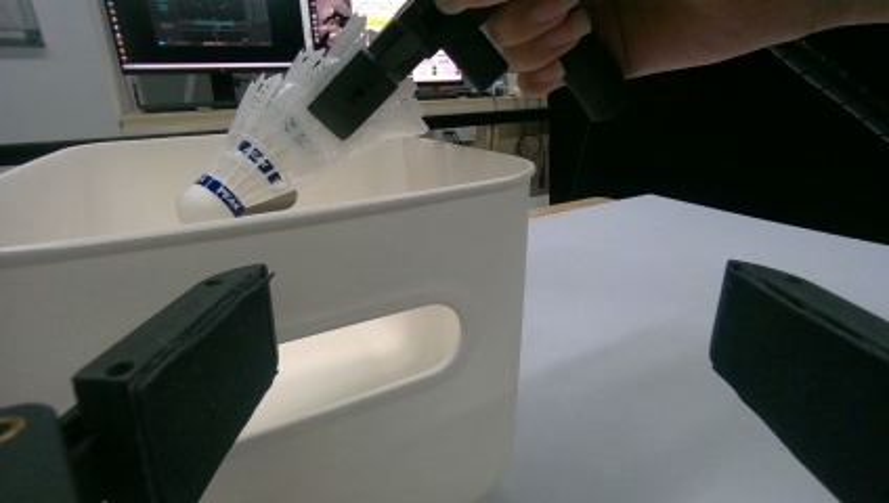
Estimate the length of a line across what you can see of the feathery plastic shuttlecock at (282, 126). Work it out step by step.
Actual size ≈ 5.5 cm
Endpoints: (256, 77), (310, 177)
Apparent size = sqrt((310 - 256)^2 + (177 - 77)^2) = 114 px
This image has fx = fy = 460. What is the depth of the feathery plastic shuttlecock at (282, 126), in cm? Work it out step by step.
Depth = focal length * actual size / apparent size = 460 * 5.5 / 114 = 22.2 cm
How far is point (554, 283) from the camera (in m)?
0.42
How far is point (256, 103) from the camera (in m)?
0.22
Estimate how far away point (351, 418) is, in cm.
14.4
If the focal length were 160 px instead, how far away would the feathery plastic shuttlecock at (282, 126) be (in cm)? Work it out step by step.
Depth = focal length * actual size / apparent size = 160 * 5.5 / 114 = 7.7 cm
